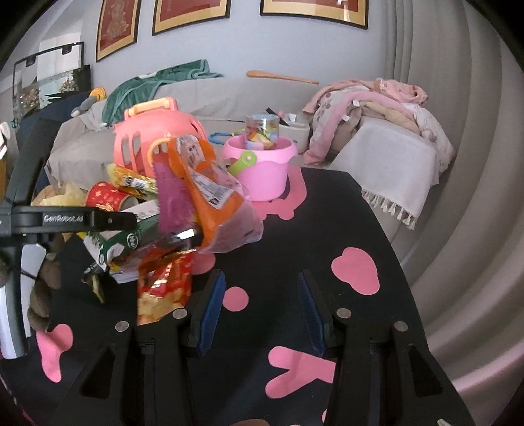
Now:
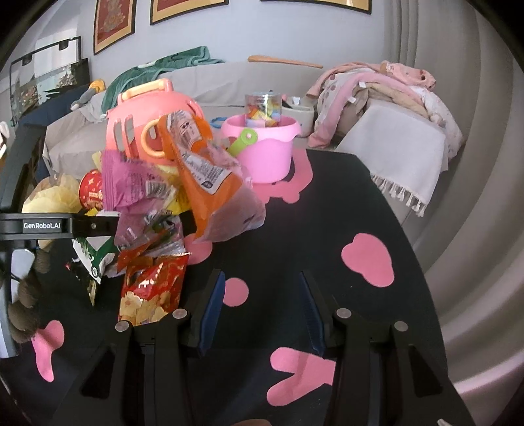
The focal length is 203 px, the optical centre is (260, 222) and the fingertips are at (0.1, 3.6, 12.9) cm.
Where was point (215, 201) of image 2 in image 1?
[220, 215]
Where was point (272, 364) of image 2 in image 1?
[270, 361]
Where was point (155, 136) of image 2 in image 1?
[158, 151]
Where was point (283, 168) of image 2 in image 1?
[279, 187]
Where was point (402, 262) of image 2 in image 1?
[387, 273]
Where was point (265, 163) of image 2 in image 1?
[263, 183]
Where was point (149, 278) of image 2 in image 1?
[161, 277]
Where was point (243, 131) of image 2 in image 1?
[243, 154]
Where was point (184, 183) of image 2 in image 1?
[193, 199]
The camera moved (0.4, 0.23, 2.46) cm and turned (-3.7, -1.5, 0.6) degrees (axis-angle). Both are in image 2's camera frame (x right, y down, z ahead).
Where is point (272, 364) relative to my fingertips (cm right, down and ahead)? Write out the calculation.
Same point in image 1: (270, 361)
Lens distortion: large, but it mostly cancels out here
Without the rotation = (270, 361) rotated by (3.7, 1.5, -0.6) degrees = (276, 343)
Shift in y = 343 − 364 = -21 px
Pixels from centre = 343 − 222 = 121 px
Depth = (focal length × move down − pixels from centre × move ahead) / shift = (203 × 0.23 − 121 × 2.46) / (-21) = (46.69 − 297.66) / (-21) = -250.97 / (-21) = 12.0 cm
Right of the camera ≈ 0.8 cm
Down from the camera ≈ 10.3 cm
From the fingertips = (right, down, depth) − fingertips = (0.8, 10.3, 12.0) − (0.1, 3.6, 12.9) = (0.7, 6.7, -0.9) cm
Would closing now pinch that exact spot? no
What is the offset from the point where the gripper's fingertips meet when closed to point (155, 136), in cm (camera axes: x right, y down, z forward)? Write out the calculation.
Same point in image 1: (158, 151)
Lens distortion: too large to triangulate
Depth ≈ 24.0 cm
Right of the camera ≈ -14.9 cm
Down from the camera ≈ -12.3 cm
From the fingertips = (right, down, depth) − fingertips = (-14.9, -12.3, 24.0) − (0.1, 3.6, 12.9) = (-15.0, -15.9, 11.1) cm
Would closing now pinch that exact spot? no
